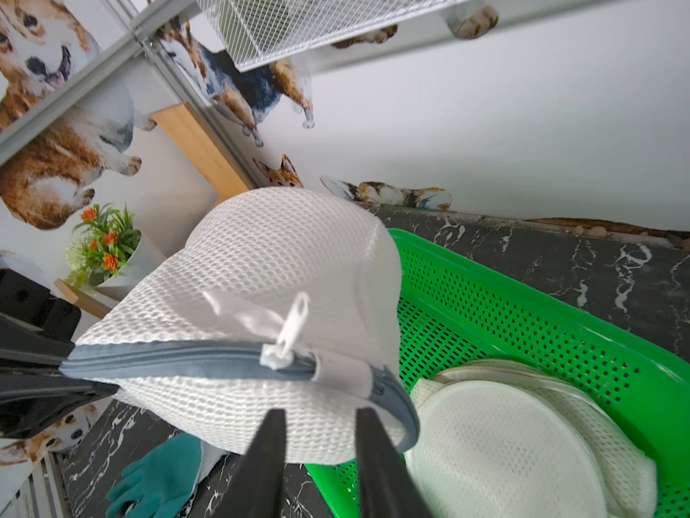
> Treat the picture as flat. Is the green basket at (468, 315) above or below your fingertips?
above
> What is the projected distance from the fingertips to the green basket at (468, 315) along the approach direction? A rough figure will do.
25 cm
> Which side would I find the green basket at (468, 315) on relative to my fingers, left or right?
right
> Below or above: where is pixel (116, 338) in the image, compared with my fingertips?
above
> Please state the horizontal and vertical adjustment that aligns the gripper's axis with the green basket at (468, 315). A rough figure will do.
18 cm right, 15 cm down
